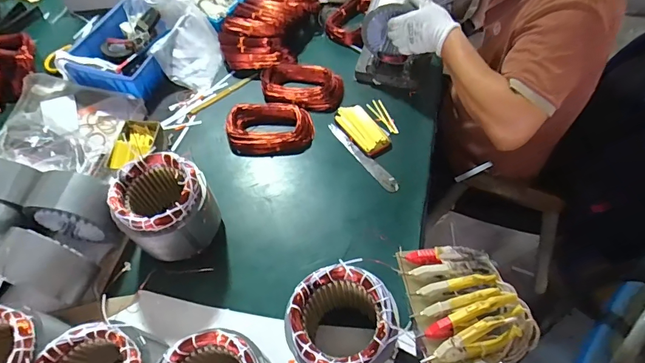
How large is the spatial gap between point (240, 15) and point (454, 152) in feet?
2.362

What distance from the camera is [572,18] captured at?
713mm

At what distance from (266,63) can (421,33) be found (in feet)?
1.370

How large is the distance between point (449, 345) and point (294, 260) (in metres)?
0.388

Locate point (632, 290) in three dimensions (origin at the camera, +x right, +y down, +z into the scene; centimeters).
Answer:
(59.6, 21.0, 75.5)

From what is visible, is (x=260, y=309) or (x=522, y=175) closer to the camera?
(x=260, y=309)

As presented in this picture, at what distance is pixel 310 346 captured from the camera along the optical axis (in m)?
0.517

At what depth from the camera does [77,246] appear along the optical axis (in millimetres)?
780

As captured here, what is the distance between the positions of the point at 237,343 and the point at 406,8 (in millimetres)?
772

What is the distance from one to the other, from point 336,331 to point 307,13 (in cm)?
89.2

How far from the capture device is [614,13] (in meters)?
0.722

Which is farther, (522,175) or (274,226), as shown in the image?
(522,175)

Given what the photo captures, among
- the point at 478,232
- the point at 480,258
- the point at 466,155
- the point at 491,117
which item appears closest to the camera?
the point at 480,258

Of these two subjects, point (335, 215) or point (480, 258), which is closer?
point (480, 258)

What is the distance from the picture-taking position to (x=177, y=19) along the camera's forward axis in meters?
1.084

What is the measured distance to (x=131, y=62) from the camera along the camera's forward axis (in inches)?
39.73

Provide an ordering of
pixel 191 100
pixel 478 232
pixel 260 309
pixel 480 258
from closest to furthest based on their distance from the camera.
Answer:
pixel 480 258 → pixel 260 309 → pixel 191 100 → pixel 478 232

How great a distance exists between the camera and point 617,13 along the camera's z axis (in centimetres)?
71.9

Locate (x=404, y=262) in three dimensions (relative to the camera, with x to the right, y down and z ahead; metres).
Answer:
(0.107, 0.105, 0.514)

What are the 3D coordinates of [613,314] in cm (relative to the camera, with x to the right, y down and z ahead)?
(58.5, 26.6, 78.8)

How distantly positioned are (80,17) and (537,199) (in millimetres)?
1450

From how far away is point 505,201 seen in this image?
108.5 cm

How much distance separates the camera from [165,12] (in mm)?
1104
